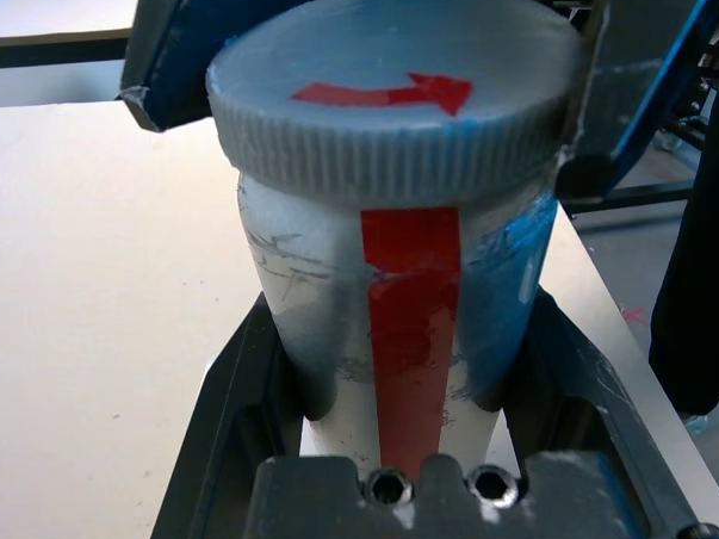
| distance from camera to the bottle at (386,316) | 0.070 m. |
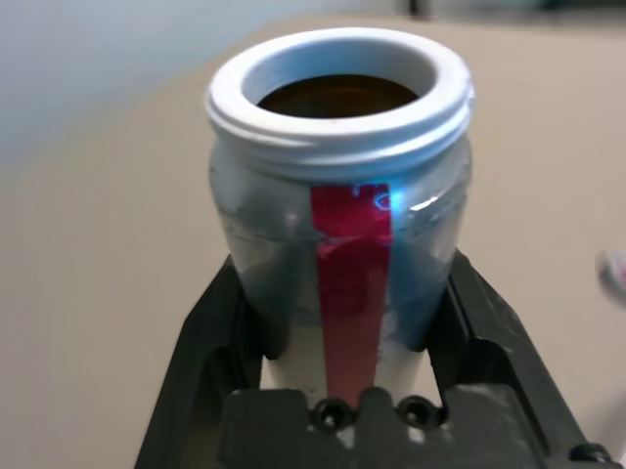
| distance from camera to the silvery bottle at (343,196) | 0.063 m. |
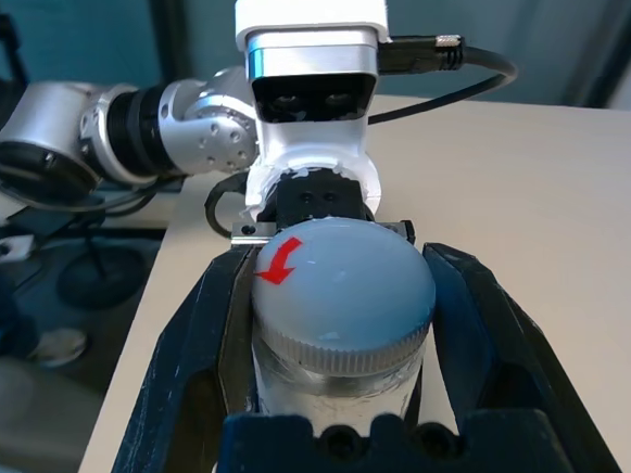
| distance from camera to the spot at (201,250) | 0.406 m. |
